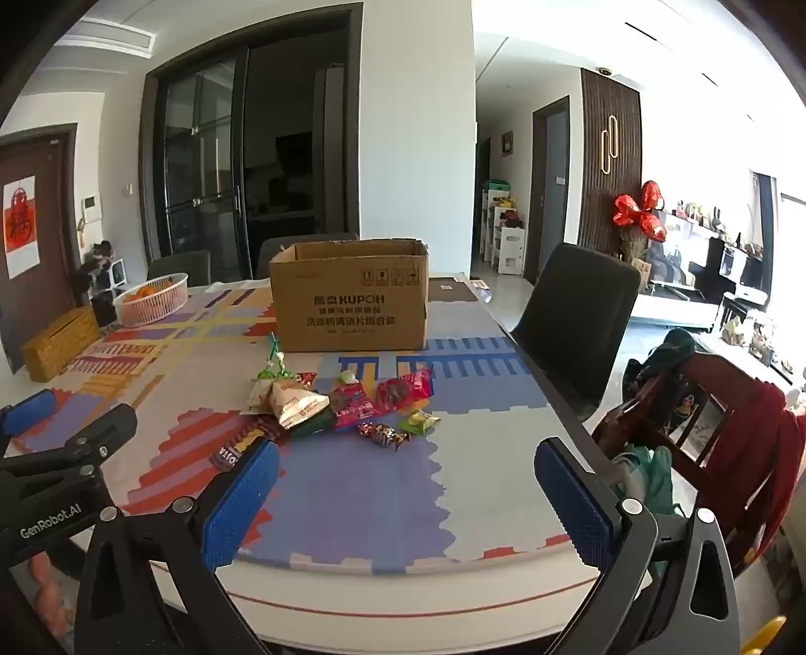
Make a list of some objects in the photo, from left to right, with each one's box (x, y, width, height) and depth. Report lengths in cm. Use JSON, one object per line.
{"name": "white plastic basket", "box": [113, 273, 75, 54], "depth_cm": 64.7}
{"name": "black chair", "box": [148, 250, 64, 37], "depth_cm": 91.1}
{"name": "beige snack packet", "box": [248, 378, 81, 51], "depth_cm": 30.6}
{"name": "black chair", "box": [253, 233, 105, 46], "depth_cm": 97.2}
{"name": "cardboard box", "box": [270, 239, 158, 113], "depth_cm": 43.7}
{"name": "green snack packet", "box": [288, 406, 48, 32], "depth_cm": 31.9}
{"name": "wrapped candy", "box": [358, 422, 53, 29], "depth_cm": 30.3}
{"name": "wrapped candy", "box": [375, 368, 58, 46], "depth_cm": 35.7}
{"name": "green snack packet", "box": [398, 410, 42, 26], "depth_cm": 32.3}
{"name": "black chair", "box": [512, 243, 128, 178], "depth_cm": 77.3}
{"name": "wrapped candy", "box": [613, 180, 53, 62], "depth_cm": 195.4}
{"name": "red balloon", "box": [613, 194, 27, 33], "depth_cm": 193.6}
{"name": "red balloon", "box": [641, 180, 21, 32], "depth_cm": 186.5}

